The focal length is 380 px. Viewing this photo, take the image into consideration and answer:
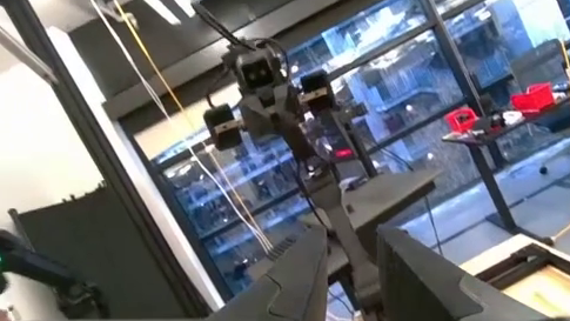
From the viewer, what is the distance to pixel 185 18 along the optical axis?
2595 millimetres

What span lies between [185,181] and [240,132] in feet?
11.901

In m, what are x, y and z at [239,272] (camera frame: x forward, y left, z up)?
(4.024, 0.471, -1.172)

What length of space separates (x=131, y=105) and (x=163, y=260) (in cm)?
340.5

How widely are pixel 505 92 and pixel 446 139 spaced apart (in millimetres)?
1489

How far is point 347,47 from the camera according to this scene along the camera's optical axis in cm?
391.1

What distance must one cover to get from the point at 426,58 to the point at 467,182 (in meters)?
1.377

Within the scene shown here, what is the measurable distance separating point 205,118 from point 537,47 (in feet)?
13.937

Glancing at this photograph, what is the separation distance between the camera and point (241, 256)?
4.018m

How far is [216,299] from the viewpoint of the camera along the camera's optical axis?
3.772 metres

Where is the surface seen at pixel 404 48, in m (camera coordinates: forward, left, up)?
(3.891, -1.239, 1.148)

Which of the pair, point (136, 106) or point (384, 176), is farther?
point (136, 106)

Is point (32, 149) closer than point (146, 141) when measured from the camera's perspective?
Yes

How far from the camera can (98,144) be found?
0.784m

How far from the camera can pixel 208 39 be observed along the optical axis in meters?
3.788

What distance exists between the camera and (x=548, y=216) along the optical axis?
2.692m

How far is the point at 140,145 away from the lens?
4009 millimetres

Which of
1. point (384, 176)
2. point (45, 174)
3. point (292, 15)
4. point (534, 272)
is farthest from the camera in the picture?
point (292, 15)

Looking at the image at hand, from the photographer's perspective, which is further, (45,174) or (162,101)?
(162,101)

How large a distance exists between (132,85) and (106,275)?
1.829 metres

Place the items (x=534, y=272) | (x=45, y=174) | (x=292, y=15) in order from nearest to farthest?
1. (x=534, y=272)
2. (x=45, y=174)
3. (x=292, y=15)

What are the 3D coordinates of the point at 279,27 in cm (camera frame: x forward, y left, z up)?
(375.2, 4.6, 127.2)

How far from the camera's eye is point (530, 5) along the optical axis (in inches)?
149.59
